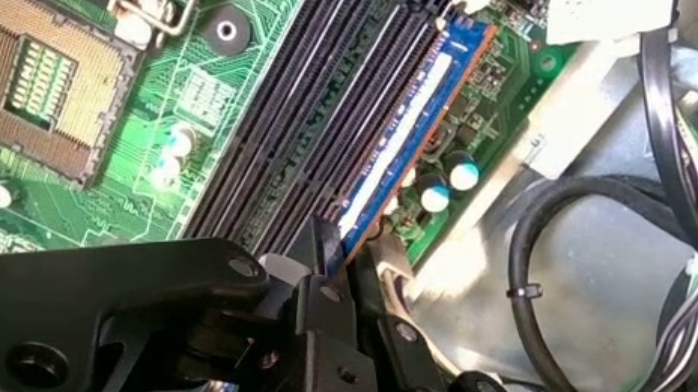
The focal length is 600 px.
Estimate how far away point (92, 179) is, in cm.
17.0
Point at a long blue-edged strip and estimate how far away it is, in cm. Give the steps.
Position in the image: (452, 59)
Opposite edges: (341, 236), (475, 22)
Size in the image = sqrt((475 - 341)^2 + (236 - 22)^2) = 252 px
Physical size ≈ 6.0 cm
Distance from the camera = focal length * physical size / size in the image = 600 * 6.0 / 252 = 14.3 cm
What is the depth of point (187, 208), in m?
0.176
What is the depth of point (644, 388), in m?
0.146
